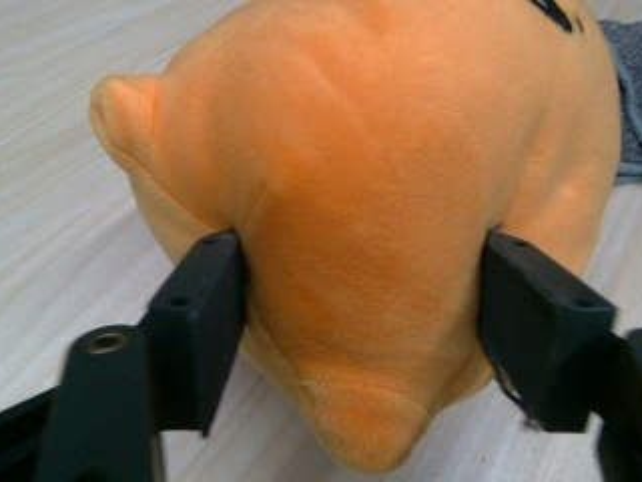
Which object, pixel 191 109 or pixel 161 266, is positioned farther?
pixel 161 266

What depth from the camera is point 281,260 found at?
0.09 m

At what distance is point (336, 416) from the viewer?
8.7 centimetres

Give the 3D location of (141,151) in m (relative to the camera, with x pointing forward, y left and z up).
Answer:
(0.099, 0.041, 0.020)

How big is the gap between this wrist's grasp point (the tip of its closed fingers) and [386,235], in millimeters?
32

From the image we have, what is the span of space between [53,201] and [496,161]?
17.9 cm

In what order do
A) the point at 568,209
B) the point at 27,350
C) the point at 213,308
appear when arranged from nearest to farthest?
the point at 213,308 < the point at 568,209 < the point at 27,350

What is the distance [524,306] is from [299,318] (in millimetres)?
42

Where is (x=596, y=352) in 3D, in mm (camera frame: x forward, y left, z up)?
(69, -44, -18)

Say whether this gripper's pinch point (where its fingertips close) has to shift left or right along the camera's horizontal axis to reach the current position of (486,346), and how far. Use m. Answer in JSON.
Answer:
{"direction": "right", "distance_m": 0.023}

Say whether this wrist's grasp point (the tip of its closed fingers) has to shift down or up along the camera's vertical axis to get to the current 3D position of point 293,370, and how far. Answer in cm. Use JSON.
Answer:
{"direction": "down", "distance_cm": 2.5}

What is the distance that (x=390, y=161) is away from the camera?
0.253 feet

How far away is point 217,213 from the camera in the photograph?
97 millimetres

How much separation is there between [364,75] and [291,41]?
16 mm

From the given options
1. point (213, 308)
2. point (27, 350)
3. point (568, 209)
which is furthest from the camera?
point (27, 350)

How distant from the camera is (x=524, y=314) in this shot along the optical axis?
76mm

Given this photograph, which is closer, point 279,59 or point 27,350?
point 279,59

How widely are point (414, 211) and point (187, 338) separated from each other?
0.04 metres

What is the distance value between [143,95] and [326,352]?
69mm

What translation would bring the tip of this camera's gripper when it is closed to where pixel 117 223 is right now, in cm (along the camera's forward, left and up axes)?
(6.9, 9.5, 0.9)

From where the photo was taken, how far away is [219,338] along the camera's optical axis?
0.08 meters

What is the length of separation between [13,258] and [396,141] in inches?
6.42

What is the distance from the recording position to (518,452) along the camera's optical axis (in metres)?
0.14

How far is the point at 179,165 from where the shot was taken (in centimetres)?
9.6

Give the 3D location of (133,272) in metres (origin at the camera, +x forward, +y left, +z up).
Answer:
(0.169, 0.073, -0.012)

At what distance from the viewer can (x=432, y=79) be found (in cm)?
7.6

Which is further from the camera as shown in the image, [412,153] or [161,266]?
[161,266]
